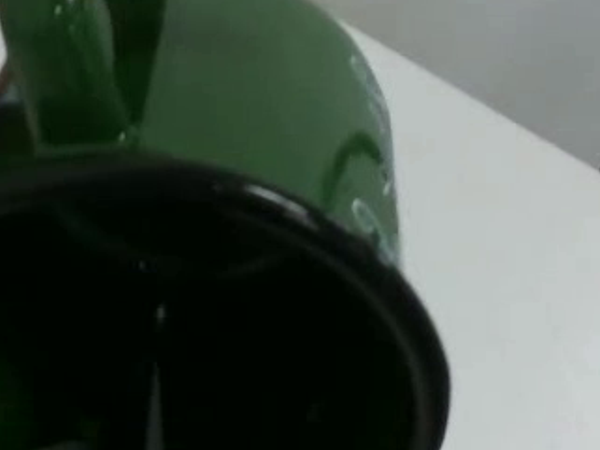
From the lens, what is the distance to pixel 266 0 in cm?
20.0

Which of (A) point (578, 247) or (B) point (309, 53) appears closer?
(B) point (309, 53)

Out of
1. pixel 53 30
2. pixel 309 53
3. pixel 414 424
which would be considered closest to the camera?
pixel 53 30

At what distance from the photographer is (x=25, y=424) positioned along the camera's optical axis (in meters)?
0.20

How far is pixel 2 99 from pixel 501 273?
38.6 cm

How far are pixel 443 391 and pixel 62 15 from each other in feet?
0.25

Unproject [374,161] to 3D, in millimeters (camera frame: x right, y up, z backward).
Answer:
(12, 10, -180)

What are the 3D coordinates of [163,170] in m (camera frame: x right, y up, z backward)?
(-0.018, 0.007, -0.144)

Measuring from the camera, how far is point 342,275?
14.9 cm

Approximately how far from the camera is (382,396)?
0.18m

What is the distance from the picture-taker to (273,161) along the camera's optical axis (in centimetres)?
15.5

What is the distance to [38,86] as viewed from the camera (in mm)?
148

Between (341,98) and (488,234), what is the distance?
1.238ft

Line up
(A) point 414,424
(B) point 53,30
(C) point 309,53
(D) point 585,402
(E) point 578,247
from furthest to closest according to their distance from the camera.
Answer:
(E) point 578,247
(D) point 585,402
(C) point 309,53
(A) point 414,424
(B) point 53,30

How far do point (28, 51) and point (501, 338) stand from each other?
39.0cm

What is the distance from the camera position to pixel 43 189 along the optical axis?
0.14 meters

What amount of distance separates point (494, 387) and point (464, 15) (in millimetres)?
660

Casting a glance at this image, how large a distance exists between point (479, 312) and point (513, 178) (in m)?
0.10

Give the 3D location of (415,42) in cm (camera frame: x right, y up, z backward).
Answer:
(11.3, 18.0, -112.4)

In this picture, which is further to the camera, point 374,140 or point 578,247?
point 578,247

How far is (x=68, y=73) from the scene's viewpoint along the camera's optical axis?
0.481 feet

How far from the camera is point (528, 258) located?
550 mm

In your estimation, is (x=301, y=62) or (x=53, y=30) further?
(x=301, y=62)
